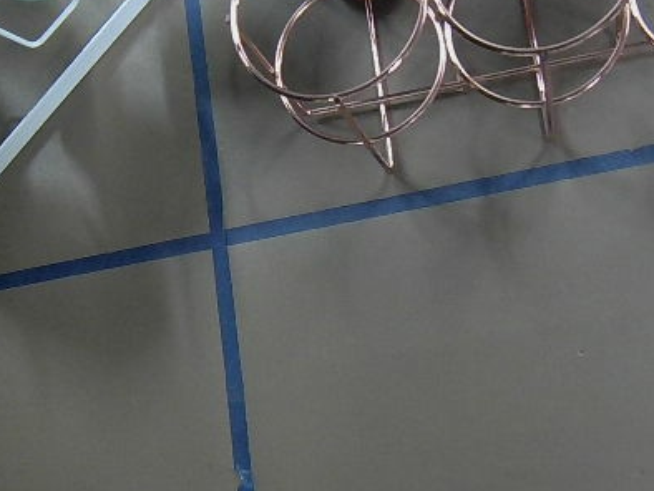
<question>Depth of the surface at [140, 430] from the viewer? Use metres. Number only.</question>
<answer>0.444</answer>
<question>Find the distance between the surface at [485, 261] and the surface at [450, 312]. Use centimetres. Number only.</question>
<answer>3.3</answer>
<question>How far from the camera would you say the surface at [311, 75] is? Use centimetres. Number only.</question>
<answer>45.4</answer>
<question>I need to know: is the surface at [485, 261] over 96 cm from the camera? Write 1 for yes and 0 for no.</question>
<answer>0</answer>
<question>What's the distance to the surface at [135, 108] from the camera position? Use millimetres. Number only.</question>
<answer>483</answer>
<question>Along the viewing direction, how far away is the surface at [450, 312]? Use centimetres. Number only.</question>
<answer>40.7</answer>
